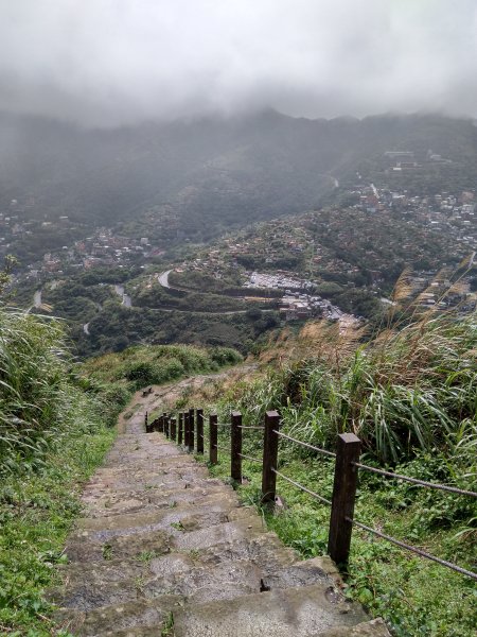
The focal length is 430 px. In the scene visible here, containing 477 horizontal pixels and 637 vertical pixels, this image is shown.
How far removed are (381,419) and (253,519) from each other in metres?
1.84

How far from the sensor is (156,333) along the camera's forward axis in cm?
3931

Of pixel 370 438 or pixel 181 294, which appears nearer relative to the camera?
pixel 370 438

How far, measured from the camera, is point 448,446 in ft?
14.4

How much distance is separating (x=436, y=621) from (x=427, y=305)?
448 centimetres

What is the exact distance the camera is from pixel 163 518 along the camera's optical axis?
3.91 metres

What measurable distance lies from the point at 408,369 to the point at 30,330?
5438mm

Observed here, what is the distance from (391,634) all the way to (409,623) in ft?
0.59

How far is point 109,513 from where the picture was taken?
4.29m

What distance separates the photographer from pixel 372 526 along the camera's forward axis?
3.55 m

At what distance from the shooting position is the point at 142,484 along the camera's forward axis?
17.9 ft

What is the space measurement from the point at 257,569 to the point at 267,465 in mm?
1225

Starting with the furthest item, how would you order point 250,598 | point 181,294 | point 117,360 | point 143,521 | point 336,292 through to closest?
point 181,294
point 336,292
point 117,360
point 143,521
point 250,598

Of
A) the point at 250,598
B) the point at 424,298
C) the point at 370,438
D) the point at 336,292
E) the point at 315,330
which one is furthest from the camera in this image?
the point at 336,292

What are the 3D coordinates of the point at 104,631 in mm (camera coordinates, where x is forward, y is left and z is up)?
(2121, 664, -1545)

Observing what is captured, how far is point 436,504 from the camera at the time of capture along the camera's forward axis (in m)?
3.47

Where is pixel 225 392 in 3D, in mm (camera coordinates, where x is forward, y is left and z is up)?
(12062, 373, -2074)

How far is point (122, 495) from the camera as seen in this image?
4898mm

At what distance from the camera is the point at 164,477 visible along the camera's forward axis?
5.81 metres

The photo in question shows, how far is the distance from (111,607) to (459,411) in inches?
154

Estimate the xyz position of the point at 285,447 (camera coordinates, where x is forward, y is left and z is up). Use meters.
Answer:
(5.97, -0.66, -1.80)

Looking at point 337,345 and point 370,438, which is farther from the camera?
point 337,345

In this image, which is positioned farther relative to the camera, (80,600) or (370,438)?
(370,438)
